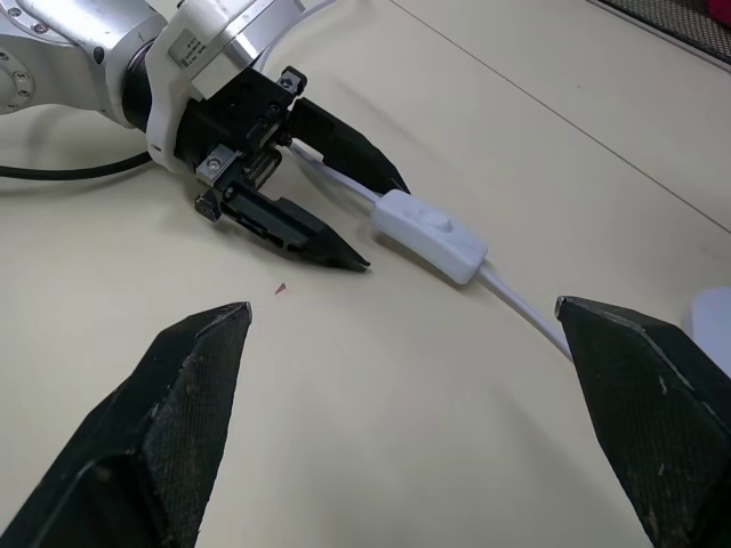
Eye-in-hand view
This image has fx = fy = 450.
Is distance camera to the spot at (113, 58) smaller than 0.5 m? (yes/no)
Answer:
Yes
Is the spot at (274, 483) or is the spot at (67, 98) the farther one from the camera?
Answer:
The spot at (67, 98)
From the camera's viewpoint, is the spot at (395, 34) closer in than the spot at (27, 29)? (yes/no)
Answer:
No
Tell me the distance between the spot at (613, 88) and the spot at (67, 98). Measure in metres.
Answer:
0.356 m
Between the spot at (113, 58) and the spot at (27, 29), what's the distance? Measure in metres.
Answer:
0.034 m
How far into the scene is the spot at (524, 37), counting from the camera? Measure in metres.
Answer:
0.373 m
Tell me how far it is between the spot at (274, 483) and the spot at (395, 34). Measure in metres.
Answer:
0.344 m
